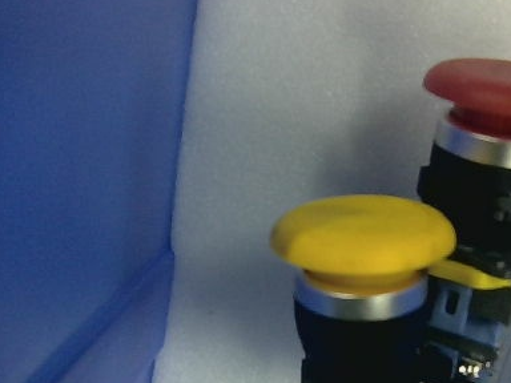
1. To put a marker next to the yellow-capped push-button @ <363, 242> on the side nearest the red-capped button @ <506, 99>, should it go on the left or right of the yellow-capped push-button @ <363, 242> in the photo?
right
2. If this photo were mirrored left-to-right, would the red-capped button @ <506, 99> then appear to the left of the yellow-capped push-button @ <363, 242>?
yes
